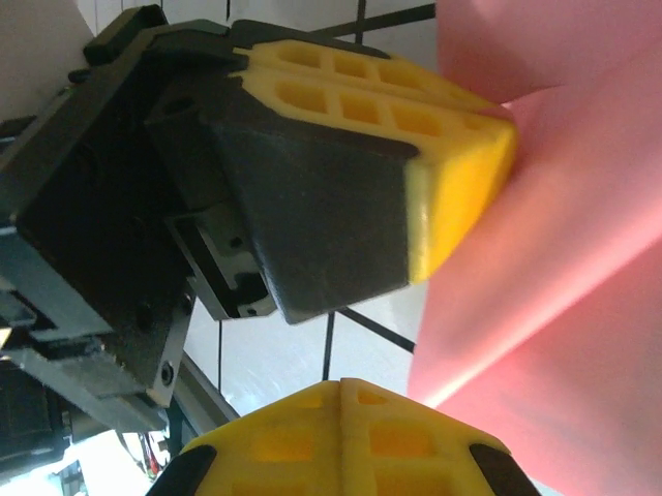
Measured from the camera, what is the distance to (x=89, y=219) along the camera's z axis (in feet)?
0.204

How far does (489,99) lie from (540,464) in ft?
0.309

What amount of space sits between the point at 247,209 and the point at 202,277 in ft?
0.096

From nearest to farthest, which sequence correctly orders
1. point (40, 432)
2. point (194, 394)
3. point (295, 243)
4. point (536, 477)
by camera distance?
point (295, 243), point (536, 477), point (194, 394), point (40, 432)

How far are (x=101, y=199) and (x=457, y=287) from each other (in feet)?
0.301

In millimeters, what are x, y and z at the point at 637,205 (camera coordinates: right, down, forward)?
(62, -10, 82)

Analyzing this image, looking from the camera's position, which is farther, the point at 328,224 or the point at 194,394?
the point at 194,394

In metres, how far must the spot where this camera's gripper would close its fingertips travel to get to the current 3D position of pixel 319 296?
0.025

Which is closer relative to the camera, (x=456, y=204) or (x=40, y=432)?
(x=456, y=204)

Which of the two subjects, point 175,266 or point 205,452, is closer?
point 205,452

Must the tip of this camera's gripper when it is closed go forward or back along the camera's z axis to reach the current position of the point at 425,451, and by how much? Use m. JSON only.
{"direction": "back", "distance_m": 0.025}

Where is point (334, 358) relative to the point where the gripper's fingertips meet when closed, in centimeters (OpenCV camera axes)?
(0.0, 0.8, 7.2)

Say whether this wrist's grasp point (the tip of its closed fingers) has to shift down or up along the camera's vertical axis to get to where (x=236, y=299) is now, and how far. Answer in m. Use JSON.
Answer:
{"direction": "up", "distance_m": 0.022}

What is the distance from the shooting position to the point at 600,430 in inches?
3.61

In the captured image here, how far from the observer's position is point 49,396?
341 mm

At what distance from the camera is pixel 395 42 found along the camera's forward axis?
126 millimetres

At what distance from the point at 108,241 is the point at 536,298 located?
94mm

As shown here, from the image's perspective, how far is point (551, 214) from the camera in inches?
3.74

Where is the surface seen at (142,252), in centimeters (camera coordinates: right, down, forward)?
(-3.5, 0.0, 7.6)

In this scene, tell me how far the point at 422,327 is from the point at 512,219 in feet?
0.146

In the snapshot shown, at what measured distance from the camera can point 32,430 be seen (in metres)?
0.320

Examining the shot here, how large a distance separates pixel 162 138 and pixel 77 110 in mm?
14

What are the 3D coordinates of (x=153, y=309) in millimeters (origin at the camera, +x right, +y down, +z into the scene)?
(-35, 11, 80)

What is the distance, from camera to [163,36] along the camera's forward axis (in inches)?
3.54

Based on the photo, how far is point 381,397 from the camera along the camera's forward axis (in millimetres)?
80

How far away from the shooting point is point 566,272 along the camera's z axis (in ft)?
0.308

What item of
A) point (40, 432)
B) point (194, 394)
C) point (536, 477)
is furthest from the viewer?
point (40, 432)
